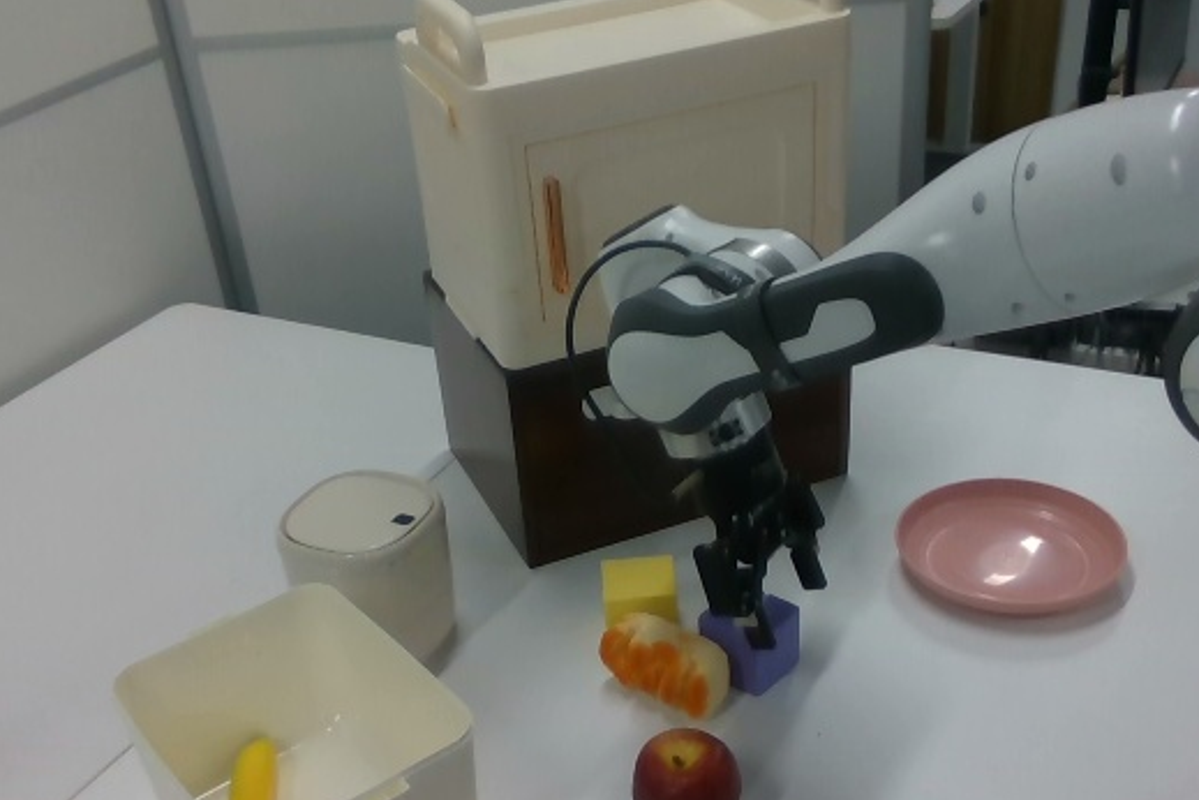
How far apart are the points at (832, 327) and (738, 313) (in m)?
0.065
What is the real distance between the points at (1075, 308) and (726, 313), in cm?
20.5
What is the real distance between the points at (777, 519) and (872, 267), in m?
0.354
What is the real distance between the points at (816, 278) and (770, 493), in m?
0.288
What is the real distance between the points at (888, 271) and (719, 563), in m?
0.336
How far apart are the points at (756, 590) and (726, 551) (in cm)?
4.9
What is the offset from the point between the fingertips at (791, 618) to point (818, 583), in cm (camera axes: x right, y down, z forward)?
2.7, -2.6, 2.5
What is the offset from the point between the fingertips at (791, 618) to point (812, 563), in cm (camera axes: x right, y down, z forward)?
2.0, -4.4, 1.8
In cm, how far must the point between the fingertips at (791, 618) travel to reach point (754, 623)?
6.2
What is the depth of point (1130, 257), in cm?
72.1
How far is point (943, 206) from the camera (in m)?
0.786
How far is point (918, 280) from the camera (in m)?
0.787
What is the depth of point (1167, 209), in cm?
69.6
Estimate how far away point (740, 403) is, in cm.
105.1
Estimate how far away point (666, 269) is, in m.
1.013
